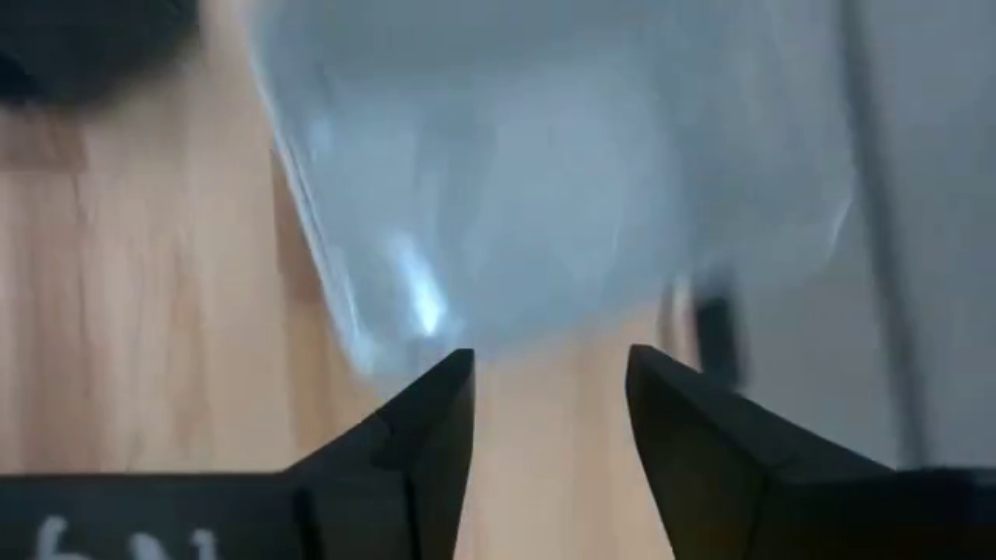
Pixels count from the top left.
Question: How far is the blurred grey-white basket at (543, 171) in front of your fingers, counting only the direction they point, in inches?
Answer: 9.4 inches

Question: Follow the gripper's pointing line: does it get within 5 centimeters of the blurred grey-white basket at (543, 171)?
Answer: yes

